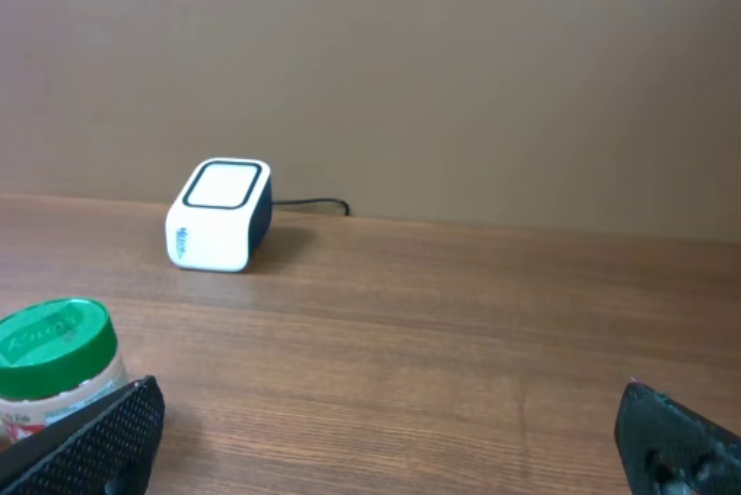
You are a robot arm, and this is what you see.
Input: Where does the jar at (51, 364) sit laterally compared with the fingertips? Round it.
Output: left 7 in
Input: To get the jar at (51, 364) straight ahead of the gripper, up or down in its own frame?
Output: down
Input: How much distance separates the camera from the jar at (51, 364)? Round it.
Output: 10 in
